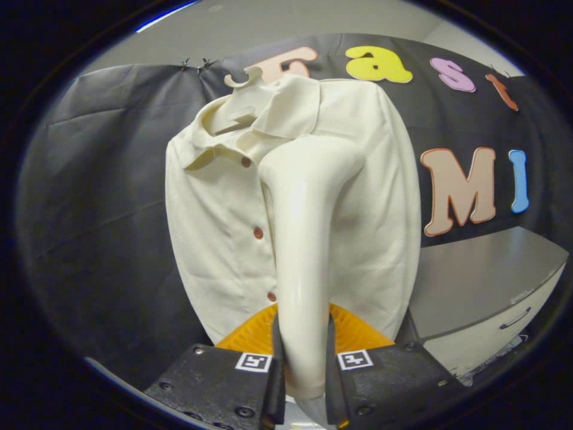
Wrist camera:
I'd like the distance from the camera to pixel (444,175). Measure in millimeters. 439 mm
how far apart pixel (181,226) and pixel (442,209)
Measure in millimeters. 680 mm
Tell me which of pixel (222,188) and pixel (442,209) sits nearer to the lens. Pixel (222,188)
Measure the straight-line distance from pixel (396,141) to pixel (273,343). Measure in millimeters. 248 mm
